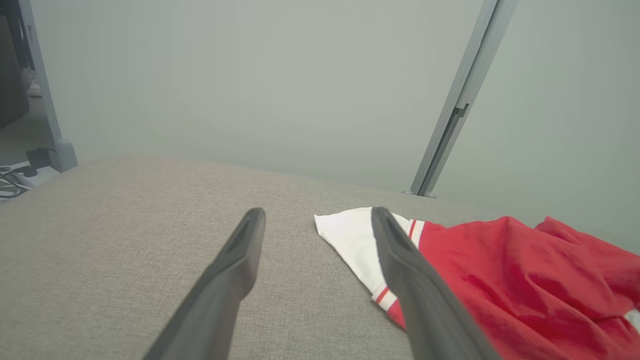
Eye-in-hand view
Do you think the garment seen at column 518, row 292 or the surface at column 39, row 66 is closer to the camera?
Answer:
the garment seen at column 518, row 292
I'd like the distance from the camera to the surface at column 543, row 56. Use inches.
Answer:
24.2 inches
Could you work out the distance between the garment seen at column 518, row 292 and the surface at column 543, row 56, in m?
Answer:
0.654 meters
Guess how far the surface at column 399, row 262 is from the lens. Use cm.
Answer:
7.6 centimeters
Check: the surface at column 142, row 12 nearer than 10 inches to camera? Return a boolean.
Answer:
false
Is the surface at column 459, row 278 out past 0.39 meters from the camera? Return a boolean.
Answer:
false
